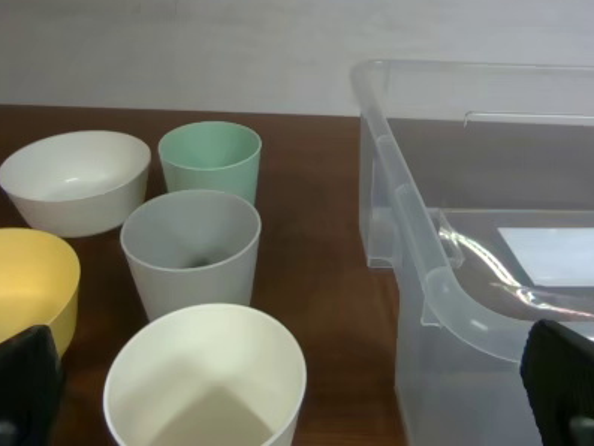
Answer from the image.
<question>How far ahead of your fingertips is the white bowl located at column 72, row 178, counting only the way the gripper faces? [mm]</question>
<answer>332 millimeters.</answer>
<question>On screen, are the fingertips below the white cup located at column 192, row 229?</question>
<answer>Yep.</answer>
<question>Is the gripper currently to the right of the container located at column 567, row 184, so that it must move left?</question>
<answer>Nope.</answer>
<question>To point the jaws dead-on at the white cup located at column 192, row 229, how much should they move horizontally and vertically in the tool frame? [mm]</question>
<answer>68 millimeters left and 95 millimeters down.</answer>
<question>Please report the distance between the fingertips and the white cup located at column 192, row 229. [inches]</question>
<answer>8.9 inches.</answer>
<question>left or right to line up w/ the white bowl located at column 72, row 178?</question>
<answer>Left.</answer>
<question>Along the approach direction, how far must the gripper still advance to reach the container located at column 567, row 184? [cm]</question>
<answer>31.2 centimeters.</answer>
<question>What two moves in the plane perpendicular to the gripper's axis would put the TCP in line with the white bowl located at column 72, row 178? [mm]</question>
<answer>210 millimeters left and 126 millimeters down.</answer>
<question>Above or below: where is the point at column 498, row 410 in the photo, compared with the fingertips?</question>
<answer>Below.</answer>
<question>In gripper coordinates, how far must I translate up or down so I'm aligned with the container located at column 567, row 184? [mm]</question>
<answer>122 millimeters down.</answer>
